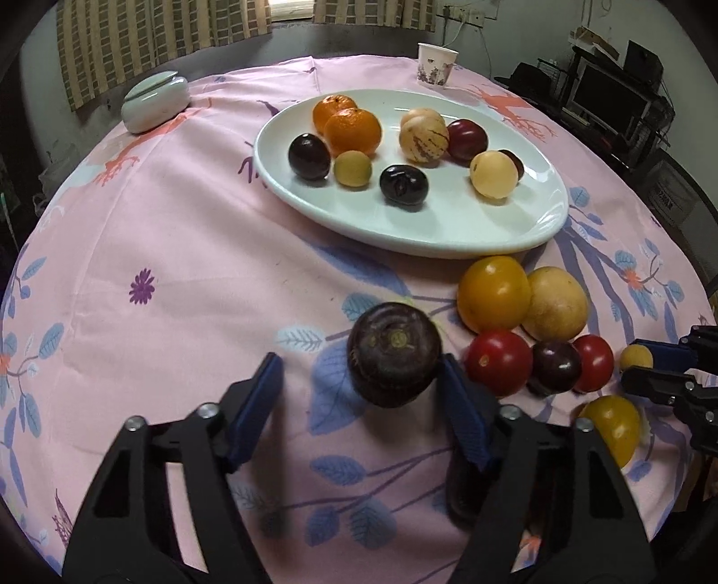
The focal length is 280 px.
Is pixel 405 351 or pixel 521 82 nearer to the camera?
pixel 405 351

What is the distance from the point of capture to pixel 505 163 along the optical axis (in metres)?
0.17

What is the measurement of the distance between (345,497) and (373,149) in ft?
0.73

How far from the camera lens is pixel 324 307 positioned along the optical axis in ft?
0.45

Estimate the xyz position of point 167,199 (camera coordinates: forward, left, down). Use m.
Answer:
(0.190, 0.167, -0.075)

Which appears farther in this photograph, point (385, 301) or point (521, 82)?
point (521, 82)

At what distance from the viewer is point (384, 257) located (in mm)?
158

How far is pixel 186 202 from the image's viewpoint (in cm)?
18.7

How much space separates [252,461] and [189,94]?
56.0 cm

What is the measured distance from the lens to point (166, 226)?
171 mm

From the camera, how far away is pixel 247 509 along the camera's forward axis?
8.0 centimetres

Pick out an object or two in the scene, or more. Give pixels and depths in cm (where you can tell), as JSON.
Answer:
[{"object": "yellow tomato", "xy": [493, 294], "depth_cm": 11.4}, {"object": "pink flowered tablecloth", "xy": [179, 269], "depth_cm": 15.0}, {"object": "paper cup", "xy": [436, 64], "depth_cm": 34.4}, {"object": "white oval plate", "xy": [448, 229], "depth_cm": 16.7}, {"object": "small yellow-brown fruit", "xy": [636, 356]}, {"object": "pale green lidded container", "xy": [155, 102], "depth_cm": 28.2}]

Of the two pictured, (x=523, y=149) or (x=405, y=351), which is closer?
(x=405, y=351)

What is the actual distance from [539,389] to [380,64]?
0.65 m

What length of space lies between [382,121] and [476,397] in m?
0.27

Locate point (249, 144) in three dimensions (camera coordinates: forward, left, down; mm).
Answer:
(224, 104, -134)

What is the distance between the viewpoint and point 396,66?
0.46m

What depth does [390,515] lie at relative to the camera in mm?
82
